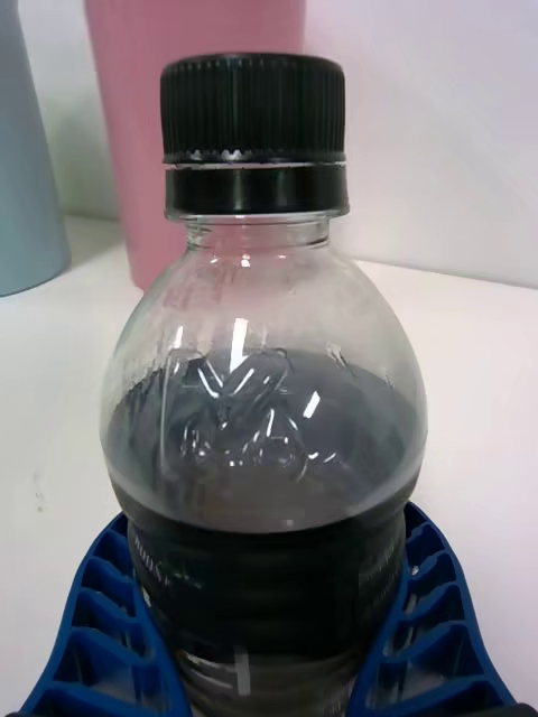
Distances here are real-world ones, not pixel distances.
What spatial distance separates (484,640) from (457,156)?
1.249 ft

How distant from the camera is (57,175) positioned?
1.731ft

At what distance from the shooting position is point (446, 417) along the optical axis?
0.27 metres

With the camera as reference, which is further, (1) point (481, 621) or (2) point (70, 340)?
(2) point (70, 340)

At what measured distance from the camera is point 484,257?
0.44m

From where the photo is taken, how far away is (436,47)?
1.165ft

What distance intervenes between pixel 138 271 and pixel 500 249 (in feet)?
1.13

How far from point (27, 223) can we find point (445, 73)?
0.37 m

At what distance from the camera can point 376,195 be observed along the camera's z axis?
0.43 metres

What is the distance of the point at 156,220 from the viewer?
33.8cm

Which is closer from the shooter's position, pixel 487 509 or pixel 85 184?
pixel 487 509

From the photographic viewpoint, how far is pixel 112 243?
0.48 meters

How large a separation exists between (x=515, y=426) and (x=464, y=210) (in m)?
0.24

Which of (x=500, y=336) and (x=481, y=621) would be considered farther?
(x=500, y=336)

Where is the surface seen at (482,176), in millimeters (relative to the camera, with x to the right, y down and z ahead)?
(199, -169, 397)

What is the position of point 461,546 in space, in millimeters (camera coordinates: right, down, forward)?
(91, 86, 202)

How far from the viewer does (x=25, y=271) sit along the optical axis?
381mm
